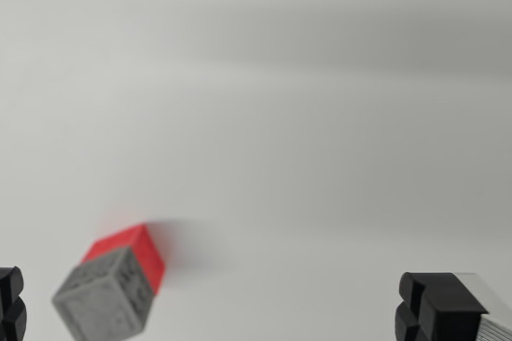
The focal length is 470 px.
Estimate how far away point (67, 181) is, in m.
0.452
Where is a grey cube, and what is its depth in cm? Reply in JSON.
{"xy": [104, 298], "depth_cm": 36.0}
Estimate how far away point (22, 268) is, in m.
0.475
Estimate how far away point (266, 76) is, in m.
0.421
